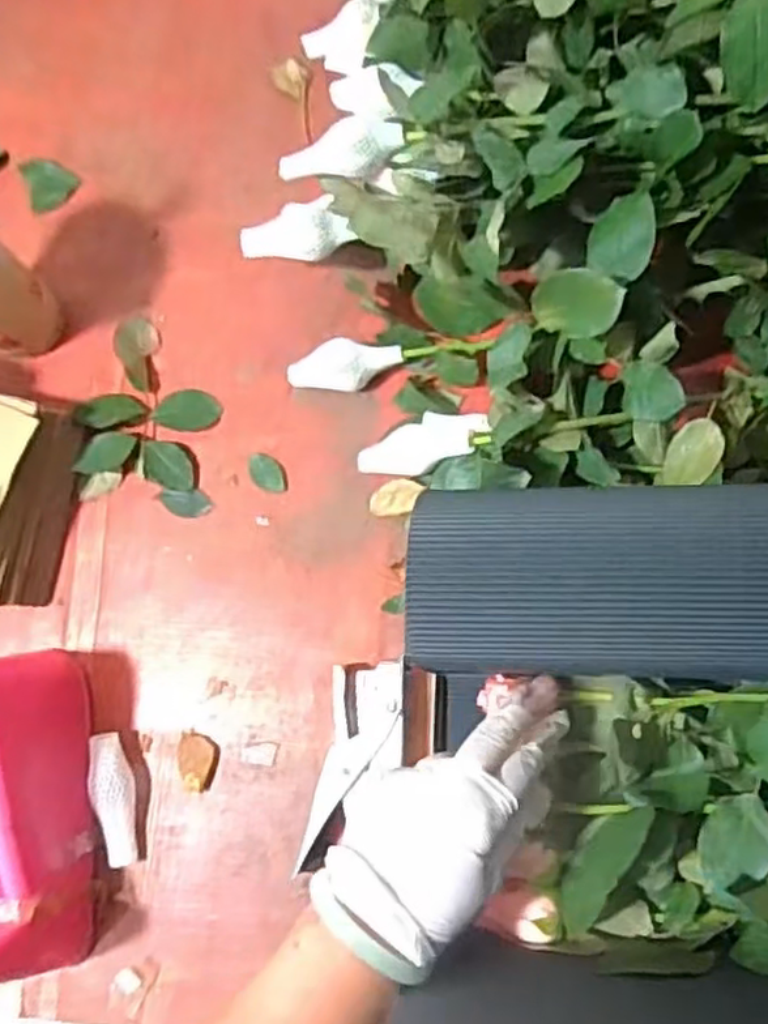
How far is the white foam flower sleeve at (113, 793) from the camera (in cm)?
57.2
